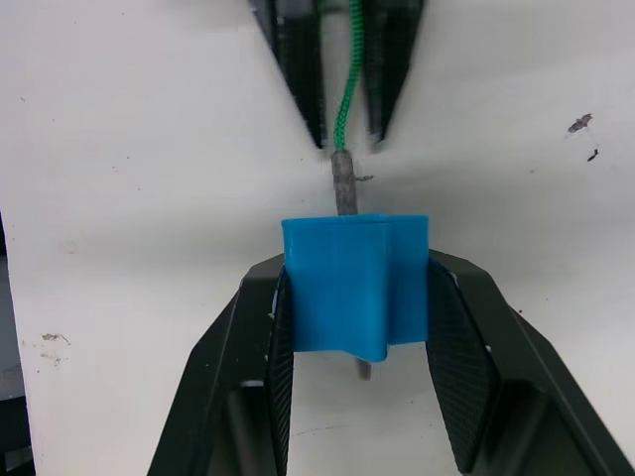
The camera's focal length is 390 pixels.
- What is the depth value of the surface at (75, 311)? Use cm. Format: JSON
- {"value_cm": 10.9}
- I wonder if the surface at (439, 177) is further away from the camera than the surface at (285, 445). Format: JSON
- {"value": true}
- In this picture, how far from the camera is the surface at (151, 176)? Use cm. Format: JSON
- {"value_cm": 11.0}
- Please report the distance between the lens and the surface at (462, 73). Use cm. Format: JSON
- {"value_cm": 10.7}
